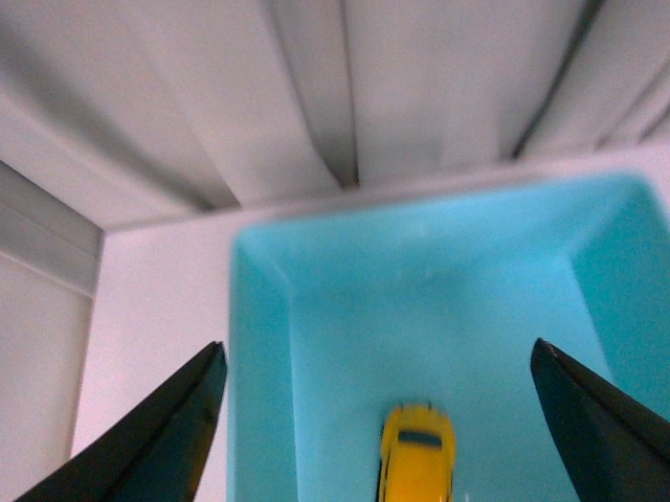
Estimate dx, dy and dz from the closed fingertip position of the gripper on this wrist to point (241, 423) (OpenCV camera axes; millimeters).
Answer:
(-56, 63, 110)

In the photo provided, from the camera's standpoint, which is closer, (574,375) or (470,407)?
(574,375)

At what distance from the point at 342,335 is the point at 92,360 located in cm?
20.0

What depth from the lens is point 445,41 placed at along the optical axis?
0.726ft

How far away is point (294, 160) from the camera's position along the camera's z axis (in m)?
0.300

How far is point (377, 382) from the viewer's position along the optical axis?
300 mm

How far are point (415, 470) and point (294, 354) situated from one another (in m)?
0.118

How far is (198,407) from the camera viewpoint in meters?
0.083

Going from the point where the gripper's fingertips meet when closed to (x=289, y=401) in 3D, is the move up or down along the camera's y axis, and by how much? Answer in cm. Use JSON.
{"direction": "down", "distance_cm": 7.9}

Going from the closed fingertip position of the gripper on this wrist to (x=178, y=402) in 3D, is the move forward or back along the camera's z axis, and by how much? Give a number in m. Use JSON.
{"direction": "back", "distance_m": 0.025}

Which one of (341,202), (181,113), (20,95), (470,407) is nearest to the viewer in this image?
(20,95)

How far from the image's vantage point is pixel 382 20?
0.204 meters

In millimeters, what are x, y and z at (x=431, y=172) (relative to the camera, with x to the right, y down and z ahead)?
(82, -72, 351)

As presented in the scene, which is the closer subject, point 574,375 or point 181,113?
point 574,375

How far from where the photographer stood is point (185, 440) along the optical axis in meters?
0.078

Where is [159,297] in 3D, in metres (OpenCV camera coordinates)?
(-0.145, 0.034, 0.345)

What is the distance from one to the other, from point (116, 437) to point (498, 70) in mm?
274

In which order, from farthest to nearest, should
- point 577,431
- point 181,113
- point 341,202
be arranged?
point 341,202 > point 181,113 > point 577,431

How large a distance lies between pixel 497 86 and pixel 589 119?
0.275 feet

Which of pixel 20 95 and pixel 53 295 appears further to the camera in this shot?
pixel 53 295

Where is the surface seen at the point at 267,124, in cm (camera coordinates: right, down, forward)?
(-4.2, -8.2, 25.9)

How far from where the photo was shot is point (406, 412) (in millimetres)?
271

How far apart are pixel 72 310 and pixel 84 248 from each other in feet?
0.177

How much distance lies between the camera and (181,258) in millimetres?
357

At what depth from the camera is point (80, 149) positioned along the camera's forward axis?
10.04 inches

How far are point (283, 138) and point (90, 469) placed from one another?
23.8 centimetres

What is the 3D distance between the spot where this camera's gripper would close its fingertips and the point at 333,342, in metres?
0.218
